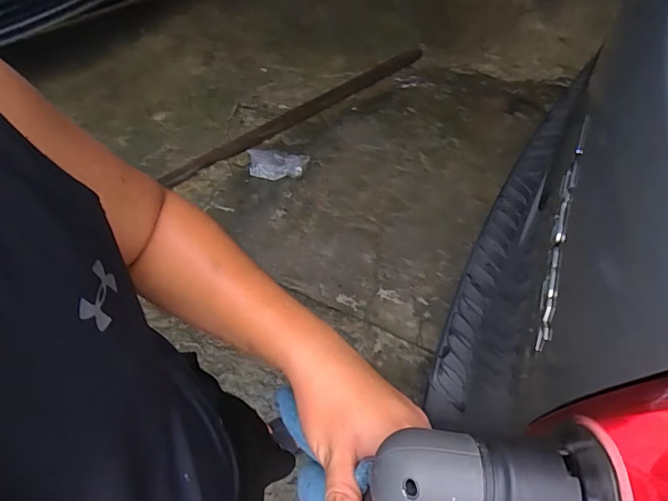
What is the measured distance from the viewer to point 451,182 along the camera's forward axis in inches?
72.78

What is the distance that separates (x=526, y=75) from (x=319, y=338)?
7.203ft

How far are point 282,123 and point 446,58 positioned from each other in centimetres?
87.2

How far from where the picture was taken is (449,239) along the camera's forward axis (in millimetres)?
1675

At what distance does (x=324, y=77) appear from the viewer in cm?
196.8

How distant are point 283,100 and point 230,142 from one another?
1.138 ft

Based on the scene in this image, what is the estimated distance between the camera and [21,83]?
0.26 meters

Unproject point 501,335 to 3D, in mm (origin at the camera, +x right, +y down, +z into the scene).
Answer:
(340, 172, 919)

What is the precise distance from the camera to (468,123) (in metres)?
1.97

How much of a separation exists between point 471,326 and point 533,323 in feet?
0.45

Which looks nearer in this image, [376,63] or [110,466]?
[110,466]

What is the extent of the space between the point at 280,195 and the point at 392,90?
0.77 meters

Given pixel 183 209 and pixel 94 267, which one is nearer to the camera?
pixel 94 267

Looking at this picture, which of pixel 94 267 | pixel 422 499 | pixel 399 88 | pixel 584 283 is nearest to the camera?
pixel 422 499

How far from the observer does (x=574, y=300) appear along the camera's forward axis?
2.914 ft

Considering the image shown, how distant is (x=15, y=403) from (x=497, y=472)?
0.775 feet

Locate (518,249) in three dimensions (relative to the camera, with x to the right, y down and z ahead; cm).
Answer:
(41.8, -0.3, 102.6)

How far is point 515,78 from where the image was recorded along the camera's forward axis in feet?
6.92

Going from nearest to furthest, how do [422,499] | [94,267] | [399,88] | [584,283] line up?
[422,499]
[94,267]
[584,283]
[399,88]

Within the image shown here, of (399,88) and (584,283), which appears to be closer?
(584,283)

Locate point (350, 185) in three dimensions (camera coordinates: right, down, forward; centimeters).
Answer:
(6.8, -26.7, 184.7)

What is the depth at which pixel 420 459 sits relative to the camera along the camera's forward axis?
23.2 cm

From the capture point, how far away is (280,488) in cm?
126.4
